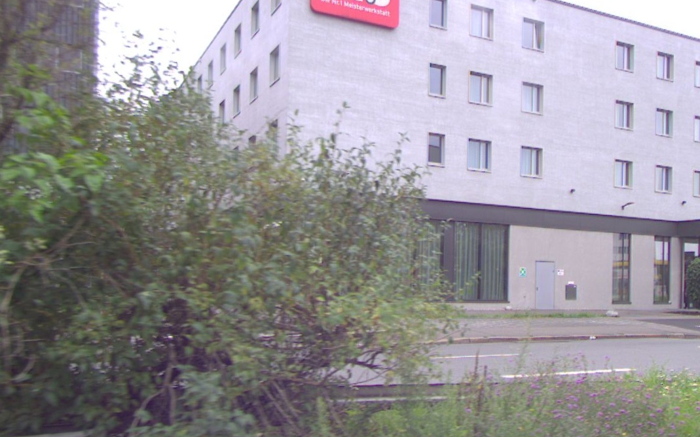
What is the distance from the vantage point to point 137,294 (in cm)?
321

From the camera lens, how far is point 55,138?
10.7 ft

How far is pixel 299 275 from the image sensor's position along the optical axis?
4034 millimetres

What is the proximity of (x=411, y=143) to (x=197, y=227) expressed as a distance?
26.7 m

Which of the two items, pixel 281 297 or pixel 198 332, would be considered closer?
pixel 198 332

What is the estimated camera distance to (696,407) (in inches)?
209

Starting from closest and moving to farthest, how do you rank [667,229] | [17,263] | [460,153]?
[17,263], [460,153], [667,229]

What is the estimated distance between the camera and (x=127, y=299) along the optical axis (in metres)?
2.94

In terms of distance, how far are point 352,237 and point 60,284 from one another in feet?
5.86

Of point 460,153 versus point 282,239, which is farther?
point 460,153

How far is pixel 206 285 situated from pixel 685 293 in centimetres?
3392

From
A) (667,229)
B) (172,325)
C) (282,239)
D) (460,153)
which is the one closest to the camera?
(172,325)

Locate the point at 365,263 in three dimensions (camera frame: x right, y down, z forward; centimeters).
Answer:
(10, 28, 420)

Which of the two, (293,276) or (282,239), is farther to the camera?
(282,239)

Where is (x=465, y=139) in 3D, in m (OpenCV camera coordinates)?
(5.54, -3.63, 31.18)

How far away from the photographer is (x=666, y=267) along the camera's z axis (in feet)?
120

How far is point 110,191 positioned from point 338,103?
1.65 metres

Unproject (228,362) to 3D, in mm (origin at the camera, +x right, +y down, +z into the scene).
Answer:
(-548, 630, 2899)

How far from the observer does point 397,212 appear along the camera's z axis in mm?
4433

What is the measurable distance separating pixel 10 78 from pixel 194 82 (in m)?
1.03

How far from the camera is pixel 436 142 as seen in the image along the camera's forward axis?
3077cm

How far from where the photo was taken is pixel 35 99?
10.7ft

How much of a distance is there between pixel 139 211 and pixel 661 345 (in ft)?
52.5
